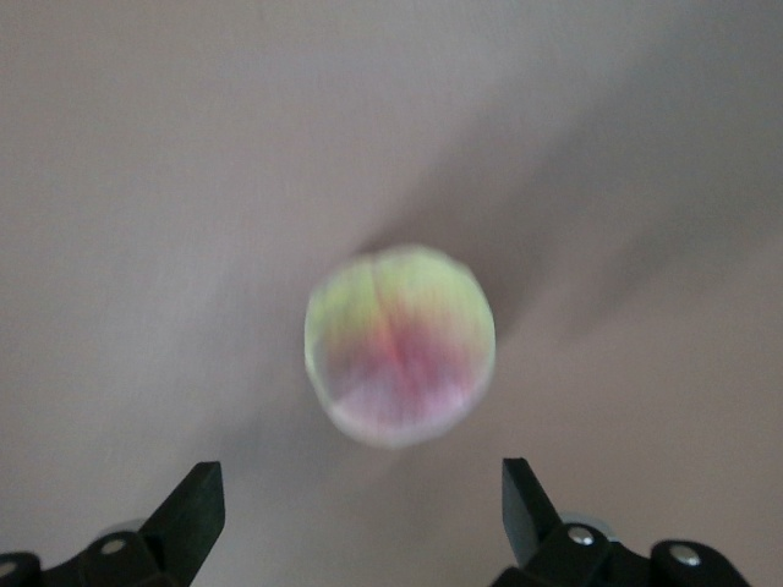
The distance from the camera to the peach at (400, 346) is 15.9 centimeters.
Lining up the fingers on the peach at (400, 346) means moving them 1.3 centimeters to the right and 4.3 centimeters up.
